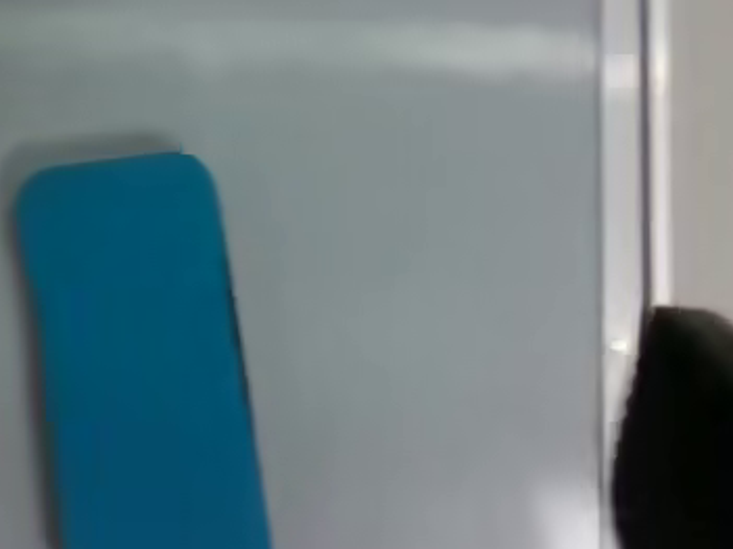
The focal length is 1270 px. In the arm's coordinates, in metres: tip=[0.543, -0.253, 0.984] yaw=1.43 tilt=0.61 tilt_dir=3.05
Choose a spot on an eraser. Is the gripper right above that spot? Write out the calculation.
Eraser: pixel (138, 383)
Where the gripper would land: (196, 410)
Gap right in the picture ≈ -0.014 m
Gap up in the picture ≈ 0.007 m
Picture right, in the arm's axes = (cos(yaw), sin(yaw)) = (cos(1.43), sin(1.43)) = (0.140, 0.990)
Picture up, in the arm's axes = (-sin(yaw), cos(yaw)) = (-0.990, 0.140)
Move = gap right × picture right + gap up × picture up = -0.014 × (0.140, 0.990) + 0.007 × (-0.990, 0.140) = (-0.009, -0.013) m
New position = tip + move = (0.543, -0.253) + (-0.009, -0.013) = (0.534, -0.266) m
Length of the move = √((-0.009)² + (-0.013)²) = 0.016 m
Lined up (within 0.02 m)? 0.016 < 0.02, so yes
